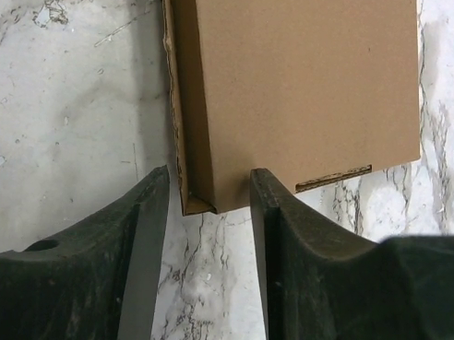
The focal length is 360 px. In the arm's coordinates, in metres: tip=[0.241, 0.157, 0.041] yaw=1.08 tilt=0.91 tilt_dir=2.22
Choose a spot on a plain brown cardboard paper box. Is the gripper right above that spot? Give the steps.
Plain brown cardboard paper box: at (291, 15)
Going straight down, the gripper lands at: (209, 174)
Error right in the image ≈ 0.040 m
Error up in the image ≈ 0.068 m
Image right, in the arm's axes = (cos(yaw), sin(yaw)) = (cos(1.08), sin(1.08)) = (0.471, 0.882)
Image up, in the arm's axes = (-sin(yaw), cos(yaw)) = (-0.882, 0.471)
Move = error right * image right + error up * image up = 0.040 * (0.471, 0.882) + 0.068 * (-0.882, 0.471) = (-0.041, 0.067) m
New position = tip + move = (0.241, 0.157) + (-0.041, 0.067) = (0.200, 0.224) m
Distance to move = sqrt((-0.041)^2 + 0.067^2) = 0.079 m
Lined up (within 0.02 m)? 0.079 >= 0.02, so no
